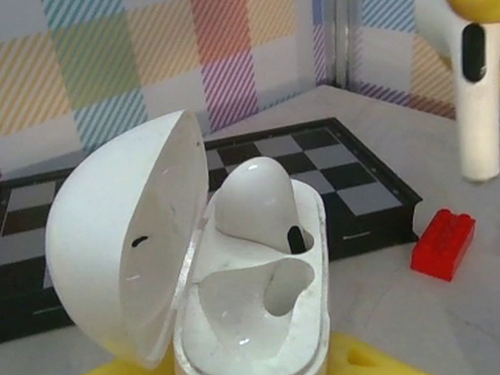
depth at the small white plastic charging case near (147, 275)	0.065 metres
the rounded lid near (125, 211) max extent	0.032 metres
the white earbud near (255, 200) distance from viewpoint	0.078 metres
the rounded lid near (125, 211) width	0.022 metres
